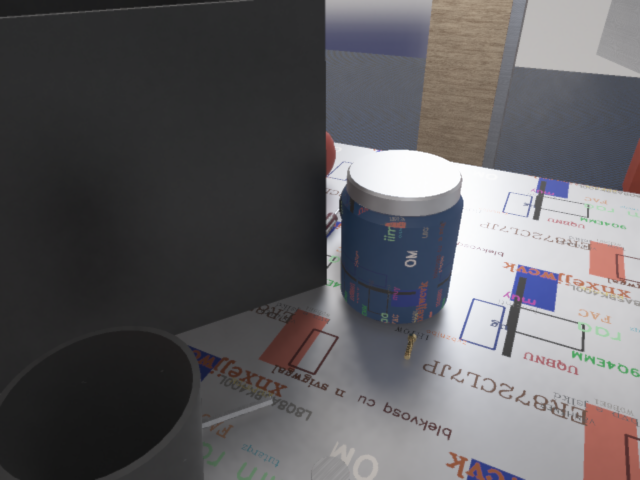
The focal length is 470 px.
Estimate the true distance between point (x=104, y=98) and the jar at (x=399, y=234). No need to be exact.
Answer: Approx. 0.19 metres.
Estimate the true distance between point (x=162, y=176) and point (x=576, y=259). No need to be exact.
Answer: Approx. 0.36 metres.
Estimate the true distance between point (x=26, y=310) and point (x=129, y=391). No need to be exact.
Answer: Approx. 0.11 metres.
